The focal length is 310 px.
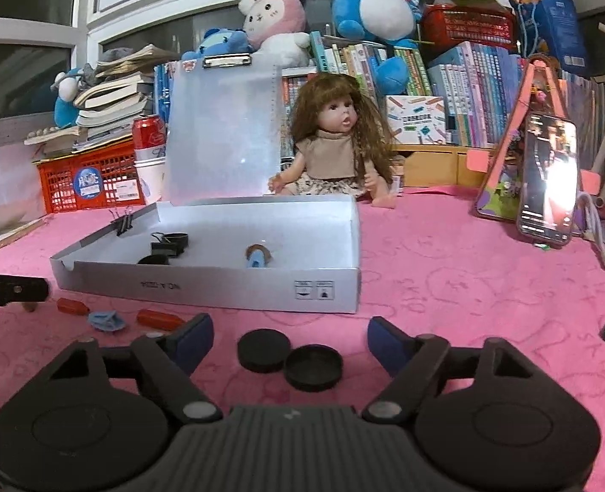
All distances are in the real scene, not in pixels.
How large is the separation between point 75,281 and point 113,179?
461 millimetres

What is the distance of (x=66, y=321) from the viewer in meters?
0.21

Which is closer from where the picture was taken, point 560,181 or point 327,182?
point 560,181

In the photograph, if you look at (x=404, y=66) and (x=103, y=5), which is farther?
(x=103, y=5)

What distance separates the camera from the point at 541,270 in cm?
25.8

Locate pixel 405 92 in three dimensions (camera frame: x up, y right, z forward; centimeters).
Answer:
(32.1, 21.8, 58.7)

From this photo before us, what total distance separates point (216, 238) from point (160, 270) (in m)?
0.15

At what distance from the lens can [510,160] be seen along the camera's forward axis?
0.37 m

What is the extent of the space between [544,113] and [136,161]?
68.9 cm

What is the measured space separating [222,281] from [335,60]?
0.56 meters

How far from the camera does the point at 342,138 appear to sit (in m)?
0.51

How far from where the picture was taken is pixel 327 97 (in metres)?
0.46

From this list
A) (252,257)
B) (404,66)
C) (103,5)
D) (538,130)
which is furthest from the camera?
(103,5)

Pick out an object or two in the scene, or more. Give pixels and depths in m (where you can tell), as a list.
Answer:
- red crate [89, 180]: 0.626 m
- upright clear clipboard [222, 133]
- shallow white box [212, 289]: 0.229 m
- small blue doll [257, 259]
- phone [548, 180]: 0.303 m
- brown-haired doll [335, 146]: 0.512 m

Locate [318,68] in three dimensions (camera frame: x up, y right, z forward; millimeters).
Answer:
(359, 34, 573)

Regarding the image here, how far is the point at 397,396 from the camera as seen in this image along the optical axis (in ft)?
0.20

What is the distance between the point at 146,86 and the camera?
0.56 metres

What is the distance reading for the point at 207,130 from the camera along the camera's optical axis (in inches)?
22.07
